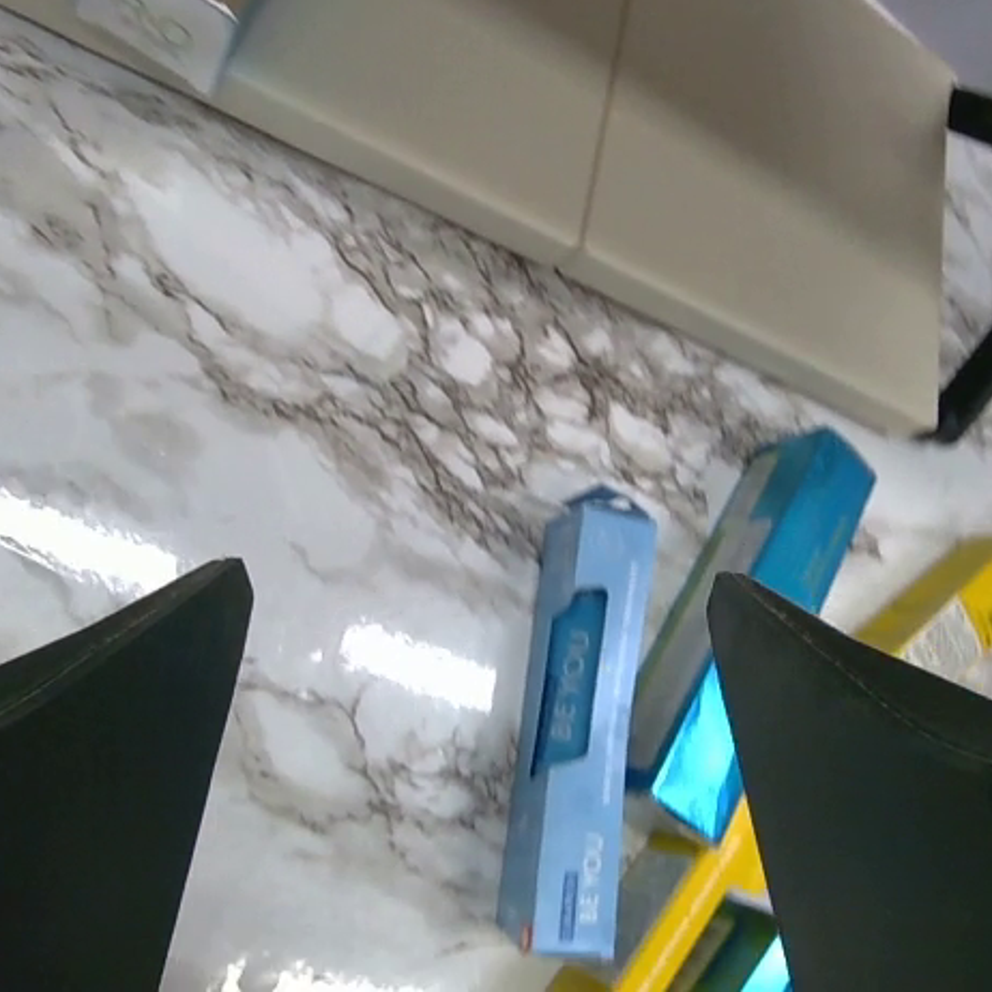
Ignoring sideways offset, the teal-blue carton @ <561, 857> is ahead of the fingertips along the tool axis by 0.006 metres.
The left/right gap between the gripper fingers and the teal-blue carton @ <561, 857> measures 0.025 metres to the right.
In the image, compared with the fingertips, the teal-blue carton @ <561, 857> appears lower.
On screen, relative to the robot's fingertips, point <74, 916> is lower.
